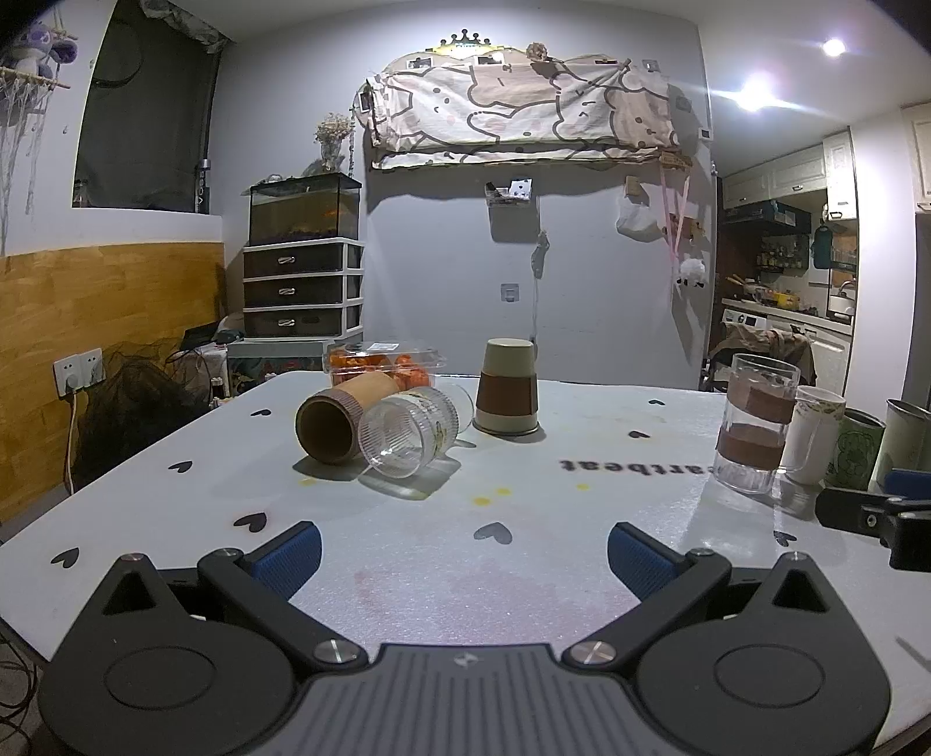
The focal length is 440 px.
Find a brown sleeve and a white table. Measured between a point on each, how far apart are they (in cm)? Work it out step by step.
Brown sleeve: pixel (507, 387), depth ≈ 49.6 cm
White table: pixel (524, 582), depth ≈ 26.1 cm
Difference across the image ≈ 14.3 cm
Depth difference = 49.6 - 26.1 = 23.5 cm
Total distance = √(difference across the image² + depth difference²) = √(14.3² + 23.5²) = 27.5 cm
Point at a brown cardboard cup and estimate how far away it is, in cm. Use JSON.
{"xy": [338, 425], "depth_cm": 41.9}
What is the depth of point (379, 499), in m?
0.357
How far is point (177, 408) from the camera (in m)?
0.829
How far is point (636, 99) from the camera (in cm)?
97.5
